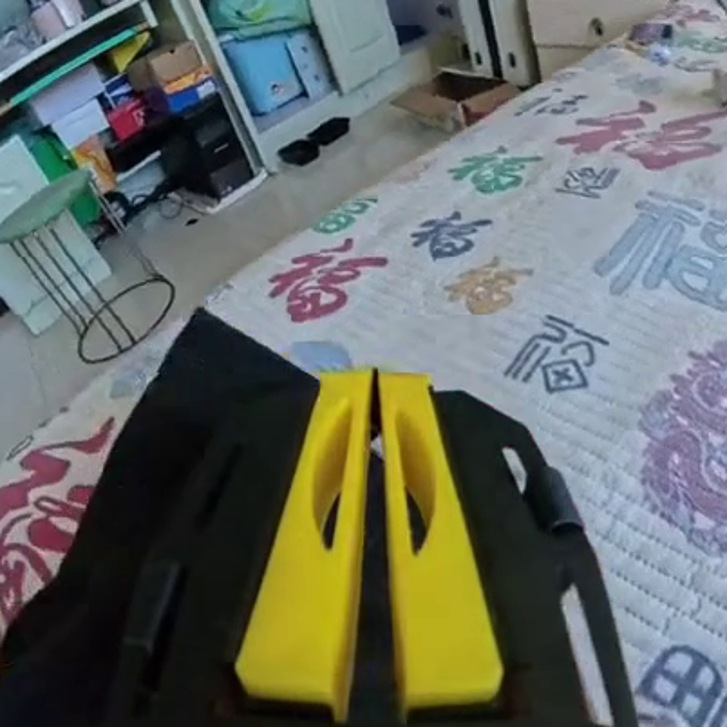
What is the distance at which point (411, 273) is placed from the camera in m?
0.48

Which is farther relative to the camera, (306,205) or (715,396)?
(306,205)

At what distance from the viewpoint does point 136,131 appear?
202.1 cm

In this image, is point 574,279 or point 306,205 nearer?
point 574,279

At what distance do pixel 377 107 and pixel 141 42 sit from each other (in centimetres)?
111.0

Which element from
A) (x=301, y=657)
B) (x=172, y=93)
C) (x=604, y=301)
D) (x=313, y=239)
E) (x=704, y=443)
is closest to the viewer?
(x=301, y=657)

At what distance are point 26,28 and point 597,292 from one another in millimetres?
2097

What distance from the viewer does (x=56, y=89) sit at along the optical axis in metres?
1.64

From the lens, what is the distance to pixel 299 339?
465 millimetres

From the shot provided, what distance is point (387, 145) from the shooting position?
195.5cm

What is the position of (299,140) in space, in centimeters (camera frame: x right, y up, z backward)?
(-28.8, 99.9, -215.3)

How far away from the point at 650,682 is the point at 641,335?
23.6 cm

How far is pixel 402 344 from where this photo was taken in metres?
0.42

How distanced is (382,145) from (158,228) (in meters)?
1.03

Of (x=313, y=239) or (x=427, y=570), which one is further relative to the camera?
(x=313, y=239)

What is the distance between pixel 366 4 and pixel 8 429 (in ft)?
7.46

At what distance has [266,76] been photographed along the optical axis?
80.82 inches

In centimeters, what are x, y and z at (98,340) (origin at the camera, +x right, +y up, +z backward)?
(-92.0, 8.4, -163.4)

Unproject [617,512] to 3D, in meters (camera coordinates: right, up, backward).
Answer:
(0.146, -0.084, -0.262)

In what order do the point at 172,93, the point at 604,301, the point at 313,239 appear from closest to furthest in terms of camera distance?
the point at 604,301 < the point at 313,239 < the point at 172,93

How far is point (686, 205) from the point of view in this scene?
42.6cm

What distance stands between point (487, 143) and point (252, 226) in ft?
4.29

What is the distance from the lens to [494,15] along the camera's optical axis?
63.24 inches
